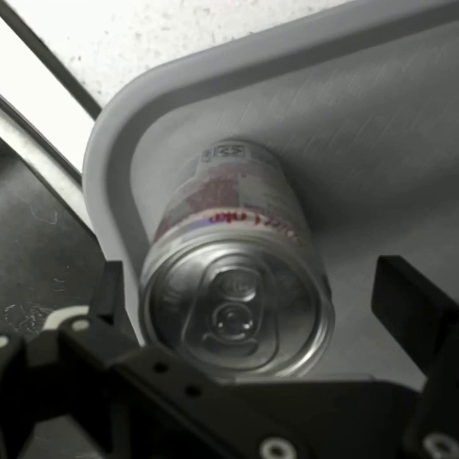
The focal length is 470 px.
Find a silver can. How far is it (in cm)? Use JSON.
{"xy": [235, 289], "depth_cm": 12.7}
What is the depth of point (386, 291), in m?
0.151
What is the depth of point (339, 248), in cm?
23.1
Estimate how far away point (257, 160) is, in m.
0.183
